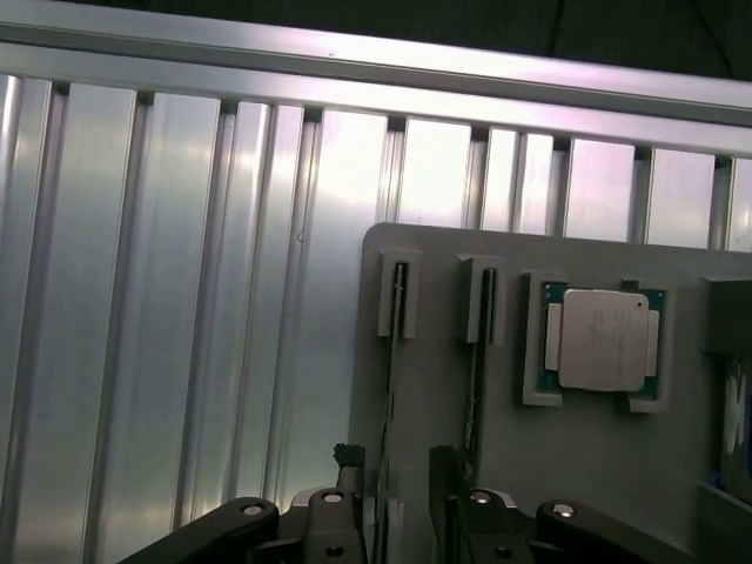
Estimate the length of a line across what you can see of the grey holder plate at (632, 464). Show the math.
True span ≈ 16.9 cm
Opposite edges: (354, 389), (720, 419)
Span in pixels = √((720 - 354)² + (419 - 389)²) = 367 px
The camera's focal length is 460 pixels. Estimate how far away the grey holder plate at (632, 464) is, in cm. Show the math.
Distance from the camera = focal length × true span / span in pixels = 460 × 16.9 / 367 = 21.2 cm
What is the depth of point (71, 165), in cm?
21.3
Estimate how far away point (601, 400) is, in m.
0.209
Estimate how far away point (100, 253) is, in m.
0.213
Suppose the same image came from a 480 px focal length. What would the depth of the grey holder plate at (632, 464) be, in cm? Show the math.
Distance from the camera = focal length × true span / span in pixels = 480 × 16.9 / 367 = 22.1 cm
